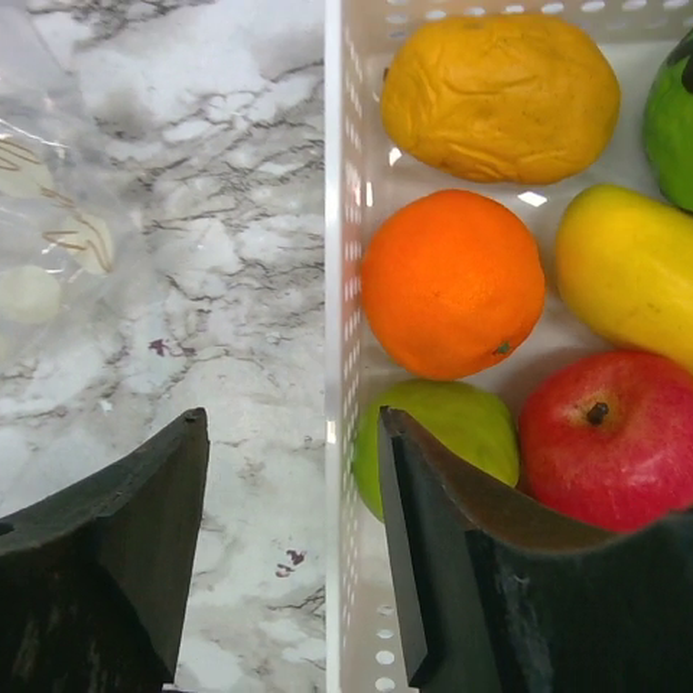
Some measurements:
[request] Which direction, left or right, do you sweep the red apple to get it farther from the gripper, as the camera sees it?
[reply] Right
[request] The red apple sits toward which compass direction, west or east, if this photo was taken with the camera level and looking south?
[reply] West
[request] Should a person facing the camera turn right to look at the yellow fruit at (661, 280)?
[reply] No
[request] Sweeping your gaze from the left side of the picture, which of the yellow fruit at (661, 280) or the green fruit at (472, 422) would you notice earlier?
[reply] The green fruit
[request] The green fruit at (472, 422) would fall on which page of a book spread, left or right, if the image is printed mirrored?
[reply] Left
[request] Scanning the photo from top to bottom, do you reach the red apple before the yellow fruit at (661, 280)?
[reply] No
